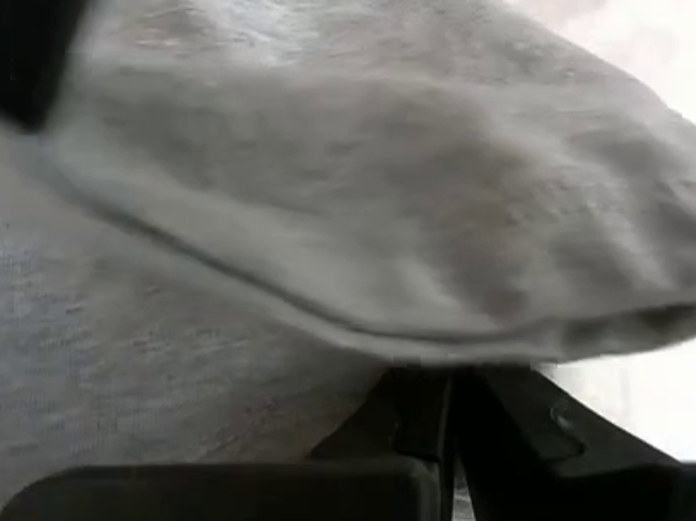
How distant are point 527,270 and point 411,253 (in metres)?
0.03

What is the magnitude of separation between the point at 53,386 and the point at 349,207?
64mm

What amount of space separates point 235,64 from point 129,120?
2.5cm

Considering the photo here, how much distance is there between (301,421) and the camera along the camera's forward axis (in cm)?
10.5

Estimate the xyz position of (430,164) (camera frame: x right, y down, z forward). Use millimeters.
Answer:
(18, -21, 121)

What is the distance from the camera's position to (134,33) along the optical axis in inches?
4.91

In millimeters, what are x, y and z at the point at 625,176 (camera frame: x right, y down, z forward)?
(66, -20, 126)

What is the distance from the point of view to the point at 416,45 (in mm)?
134

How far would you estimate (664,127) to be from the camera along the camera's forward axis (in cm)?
13.2

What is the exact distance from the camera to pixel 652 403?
4.82 inches

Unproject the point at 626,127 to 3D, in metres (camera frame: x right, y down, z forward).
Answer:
(0.069, -0.033, 0.131)

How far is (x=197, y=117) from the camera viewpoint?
0.12 metres

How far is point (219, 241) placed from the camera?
0.370 ft

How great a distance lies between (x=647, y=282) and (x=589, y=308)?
0.60 inches

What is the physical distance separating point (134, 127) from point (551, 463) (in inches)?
4.04

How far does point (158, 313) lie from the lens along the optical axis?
110mm

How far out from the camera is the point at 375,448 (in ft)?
0.20
